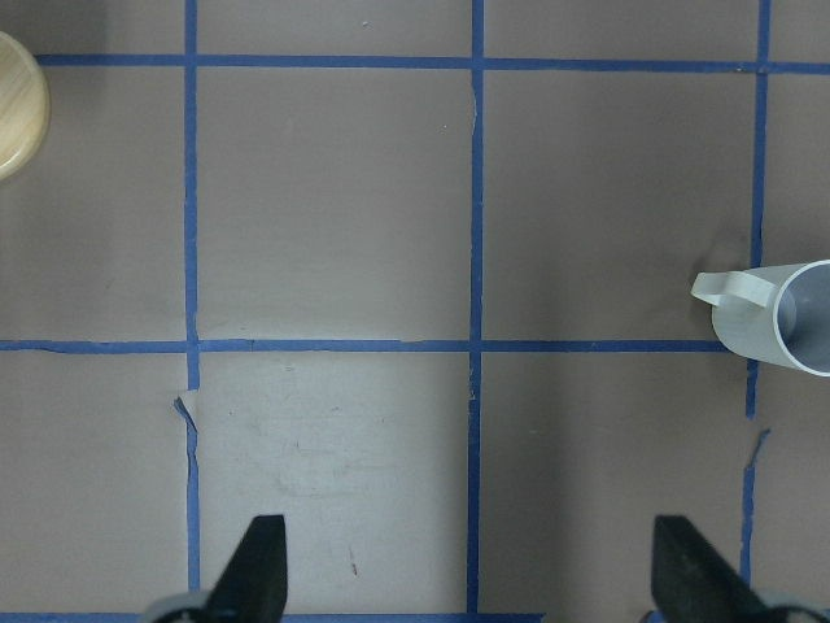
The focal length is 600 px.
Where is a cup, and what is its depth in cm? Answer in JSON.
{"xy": [770, 312], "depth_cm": 42.2}
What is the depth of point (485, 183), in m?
0.508
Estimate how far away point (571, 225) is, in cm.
51.1
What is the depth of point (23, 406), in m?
0.508
